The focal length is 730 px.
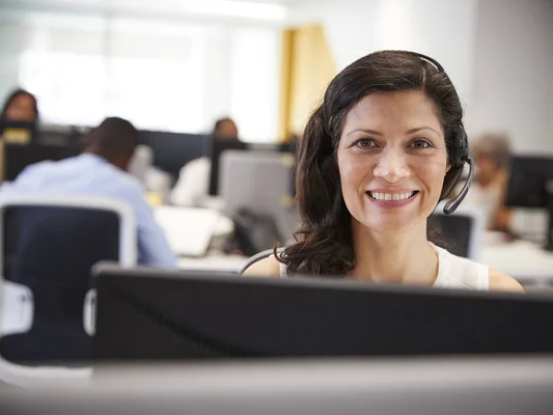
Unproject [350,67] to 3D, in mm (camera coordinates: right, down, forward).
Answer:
(129, -244, 1283)

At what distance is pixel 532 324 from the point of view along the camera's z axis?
611 millimetres

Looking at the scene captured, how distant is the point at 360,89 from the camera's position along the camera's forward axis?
1.26 meters

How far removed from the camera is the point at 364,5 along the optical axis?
8676mm

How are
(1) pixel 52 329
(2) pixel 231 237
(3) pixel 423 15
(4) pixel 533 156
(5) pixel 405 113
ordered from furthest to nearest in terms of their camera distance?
(3) pixel 423 15, (4) pixel 533 156, (2) pixel 231 237, (1) pixel 52 329, (5) pixel 405 113

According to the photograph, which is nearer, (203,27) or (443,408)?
(443,408)

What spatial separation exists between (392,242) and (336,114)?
250 mm

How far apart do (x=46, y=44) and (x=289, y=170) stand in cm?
697

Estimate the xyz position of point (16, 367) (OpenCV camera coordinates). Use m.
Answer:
(-0.85, 0.52, 2.40)

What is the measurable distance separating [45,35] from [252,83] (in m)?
2.88

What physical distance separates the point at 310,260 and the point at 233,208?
2.39 m

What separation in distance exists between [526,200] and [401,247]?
3254mm

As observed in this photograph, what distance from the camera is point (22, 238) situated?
7.59 feet

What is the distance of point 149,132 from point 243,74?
6107mm

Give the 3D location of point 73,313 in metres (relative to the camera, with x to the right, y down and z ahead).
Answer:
(-0.66, 0.35, 2.41)

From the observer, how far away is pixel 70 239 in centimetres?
229

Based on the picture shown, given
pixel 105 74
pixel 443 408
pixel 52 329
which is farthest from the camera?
pixel 105 74

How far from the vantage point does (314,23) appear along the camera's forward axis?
1000 cm

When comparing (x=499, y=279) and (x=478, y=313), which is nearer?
(x=478, y=313)

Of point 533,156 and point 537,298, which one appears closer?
point 537,298

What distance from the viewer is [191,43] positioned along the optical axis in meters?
10.2

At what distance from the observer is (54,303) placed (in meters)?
2.39

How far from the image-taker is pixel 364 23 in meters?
8.67
